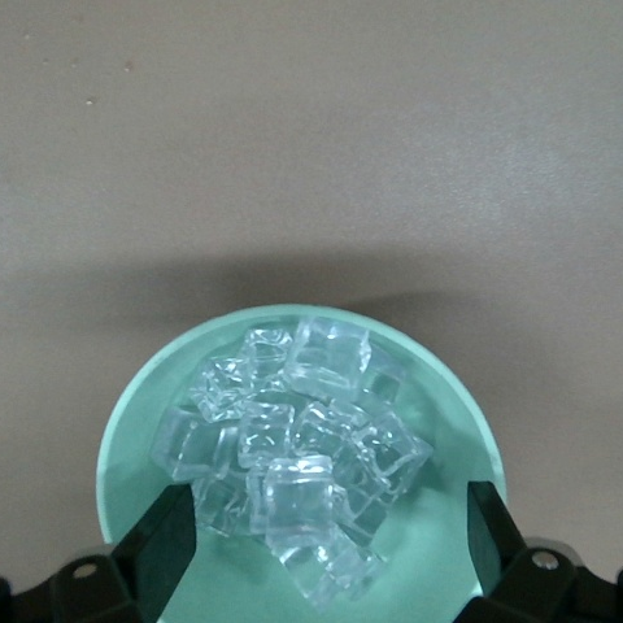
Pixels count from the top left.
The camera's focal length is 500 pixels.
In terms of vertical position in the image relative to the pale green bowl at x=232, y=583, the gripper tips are further up.
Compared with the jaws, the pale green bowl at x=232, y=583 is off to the left.
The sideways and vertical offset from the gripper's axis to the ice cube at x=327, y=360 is 1 mm left and 42 mm up.
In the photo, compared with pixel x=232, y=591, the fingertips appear higher.
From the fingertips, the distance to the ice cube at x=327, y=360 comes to 45 mm.
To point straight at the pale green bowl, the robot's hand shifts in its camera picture down.
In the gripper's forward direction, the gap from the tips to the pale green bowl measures 24 mm.
